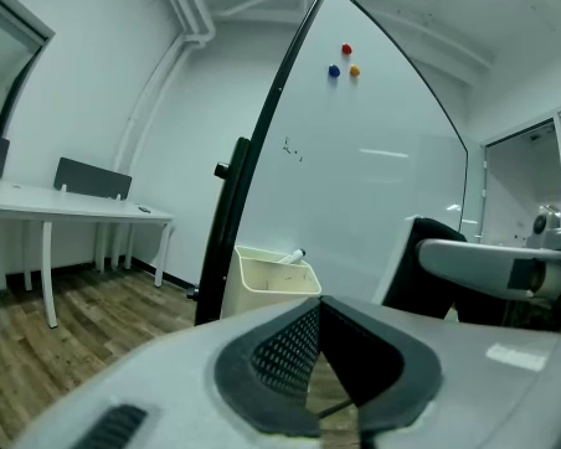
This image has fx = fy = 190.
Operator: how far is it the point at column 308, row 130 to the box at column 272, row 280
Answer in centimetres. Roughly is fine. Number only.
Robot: 27
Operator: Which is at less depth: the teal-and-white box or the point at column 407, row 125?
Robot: not in the image
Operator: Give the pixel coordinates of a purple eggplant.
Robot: not in view
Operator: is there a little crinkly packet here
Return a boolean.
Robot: false
